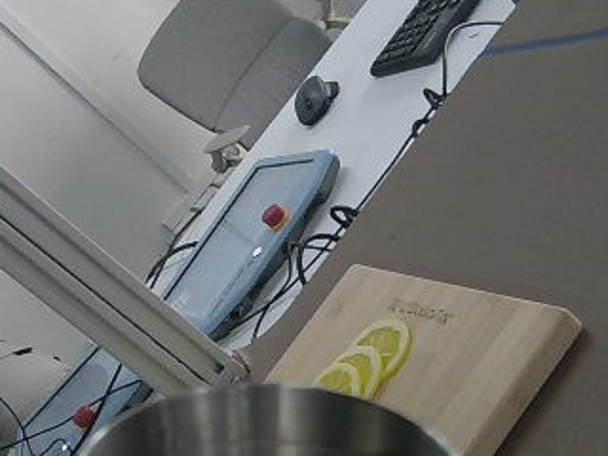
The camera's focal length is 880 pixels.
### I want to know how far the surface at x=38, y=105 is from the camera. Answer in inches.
100.9 inches.

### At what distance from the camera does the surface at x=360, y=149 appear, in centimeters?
119.6 centimeters.

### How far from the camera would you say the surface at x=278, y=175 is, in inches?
48.9 inches.

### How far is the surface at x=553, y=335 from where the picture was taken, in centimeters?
51.1 centimeters.

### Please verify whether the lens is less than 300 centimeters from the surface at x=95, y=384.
Yep.

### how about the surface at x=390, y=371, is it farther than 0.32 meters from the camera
Yep.

